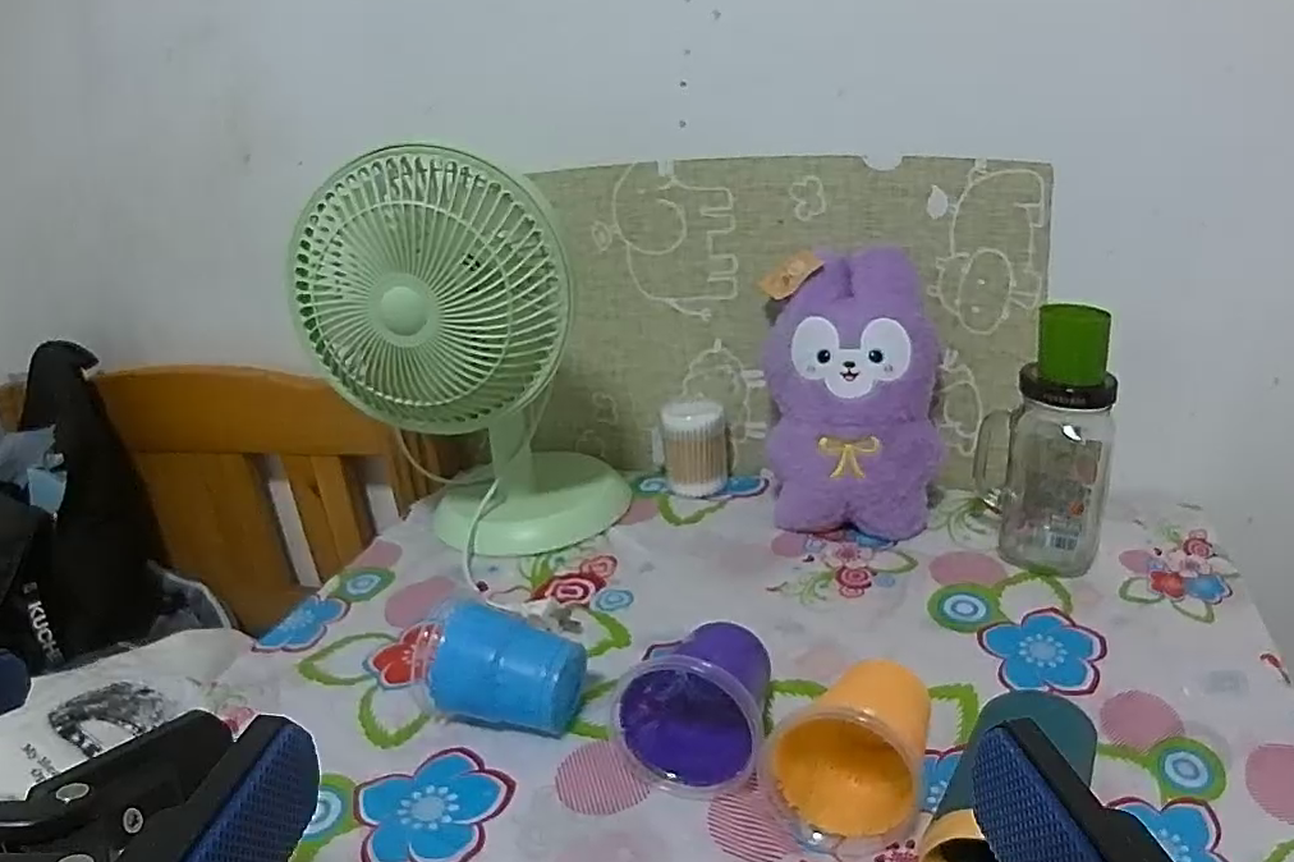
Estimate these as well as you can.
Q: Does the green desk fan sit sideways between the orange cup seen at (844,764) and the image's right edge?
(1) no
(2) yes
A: 1
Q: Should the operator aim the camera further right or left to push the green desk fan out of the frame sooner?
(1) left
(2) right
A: 2
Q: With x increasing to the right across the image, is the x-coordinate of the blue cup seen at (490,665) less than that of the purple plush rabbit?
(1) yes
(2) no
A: 1
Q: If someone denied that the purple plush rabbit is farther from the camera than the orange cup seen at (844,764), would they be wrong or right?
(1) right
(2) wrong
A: 2
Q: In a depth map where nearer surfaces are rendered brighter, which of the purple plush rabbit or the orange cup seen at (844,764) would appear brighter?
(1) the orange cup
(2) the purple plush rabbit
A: 1
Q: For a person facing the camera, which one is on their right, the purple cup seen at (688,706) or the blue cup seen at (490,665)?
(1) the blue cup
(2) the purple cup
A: 1
